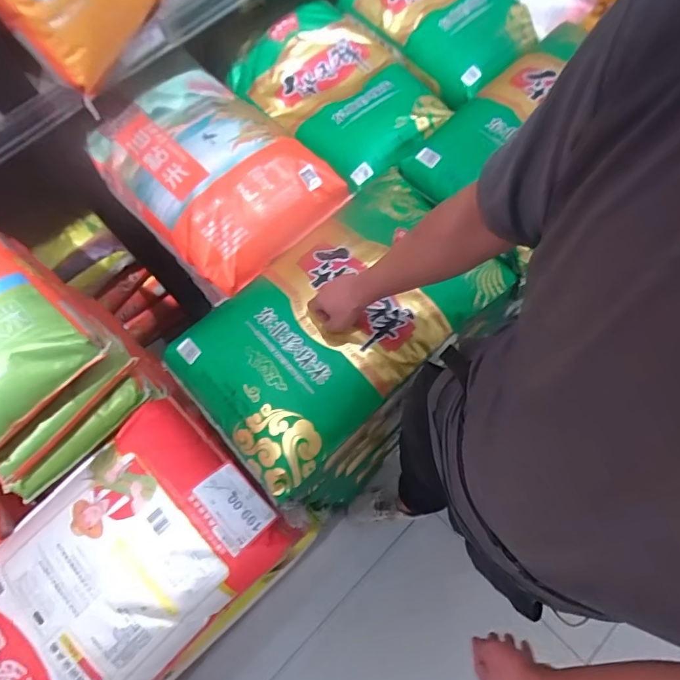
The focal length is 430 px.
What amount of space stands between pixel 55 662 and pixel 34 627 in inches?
2.38

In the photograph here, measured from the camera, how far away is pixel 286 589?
1.36 meters

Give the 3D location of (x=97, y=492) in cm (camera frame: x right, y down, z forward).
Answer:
(-40.7, 25.7, 72.7)

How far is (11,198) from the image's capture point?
39.64 inches

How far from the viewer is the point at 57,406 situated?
729mm

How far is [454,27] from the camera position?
3.555 ft

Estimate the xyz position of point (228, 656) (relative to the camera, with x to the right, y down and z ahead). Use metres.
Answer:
(-0.331, 0.939, 1.282)

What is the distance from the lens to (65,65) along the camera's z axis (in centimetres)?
75.9

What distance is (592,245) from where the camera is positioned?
0.866ft

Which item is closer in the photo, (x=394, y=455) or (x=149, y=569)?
(x=149, y=569)

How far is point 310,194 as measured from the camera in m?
0.90

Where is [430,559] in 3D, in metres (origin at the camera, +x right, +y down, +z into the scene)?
(0.286, 0.690, 1.360)

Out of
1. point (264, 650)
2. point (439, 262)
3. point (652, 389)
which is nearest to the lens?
point (652, 389)

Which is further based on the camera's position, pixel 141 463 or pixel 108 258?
pixel 108 258

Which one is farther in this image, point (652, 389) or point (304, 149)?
point (304, 149)

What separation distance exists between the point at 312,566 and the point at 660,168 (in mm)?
1436

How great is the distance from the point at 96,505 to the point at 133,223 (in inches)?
29.32

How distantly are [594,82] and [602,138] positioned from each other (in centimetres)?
3.2

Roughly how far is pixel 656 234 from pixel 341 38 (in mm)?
1118

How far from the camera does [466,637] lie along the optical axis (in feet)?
4.24

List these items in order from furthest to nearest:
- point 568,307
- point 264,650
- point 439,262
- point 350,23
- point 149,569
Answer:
point 264,650 > point 350,23 > point 149,569 > point 439,262 > point 568,307

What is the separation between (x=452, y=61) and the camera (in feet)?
3.53

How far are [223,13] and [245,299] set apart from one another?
2.148 ft
